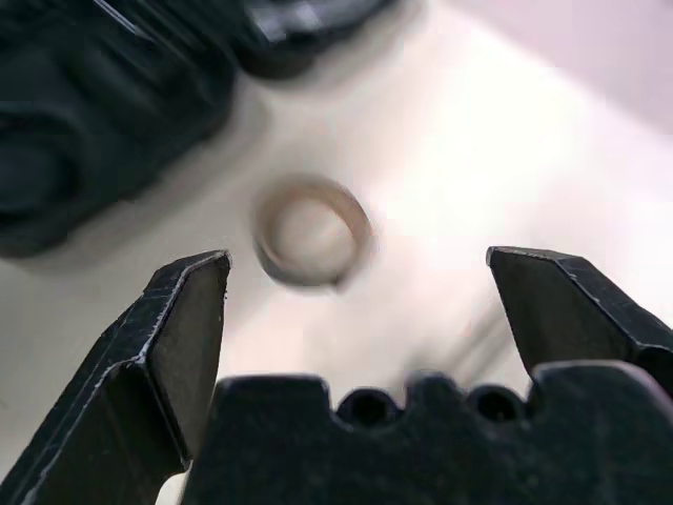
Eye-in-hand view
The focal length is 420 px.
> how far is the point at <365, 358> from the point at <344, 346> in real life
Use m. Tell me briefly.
The point at <344, 346> and the point at <365, 358> are 0.010 metres apart.
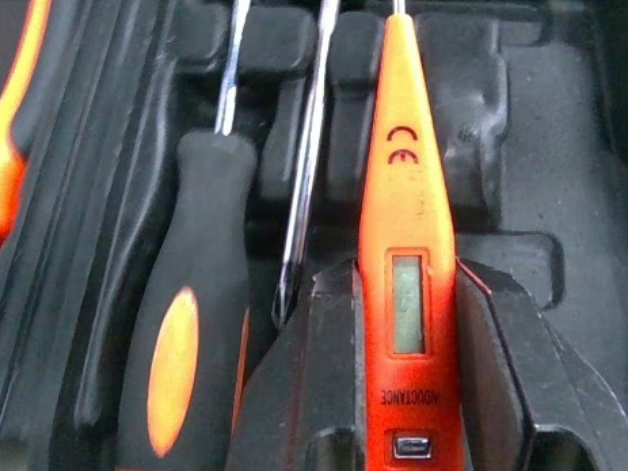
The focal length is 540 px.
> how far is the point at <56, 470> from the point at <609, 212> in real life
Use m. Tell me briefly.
The point at <609, 212> and the point at <56, 470> are 0.127 metres apart.
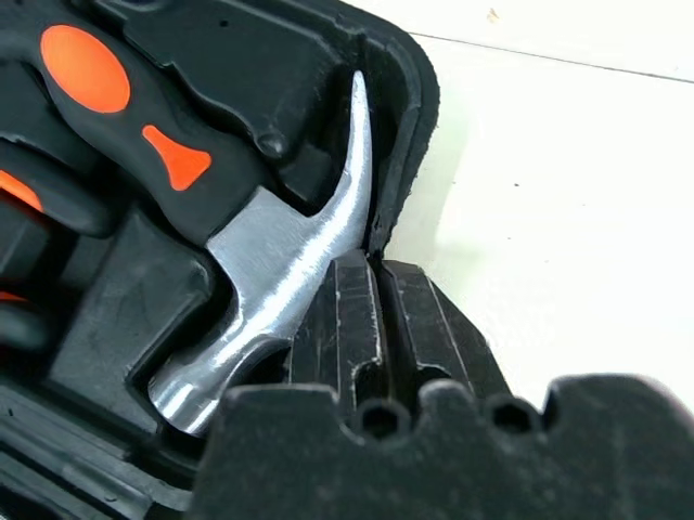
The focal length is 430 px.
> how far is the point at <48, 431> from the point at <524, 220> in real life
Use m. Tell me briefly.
The point at <524, 220> and the point at <48, 431> are 0.142 metres apart.
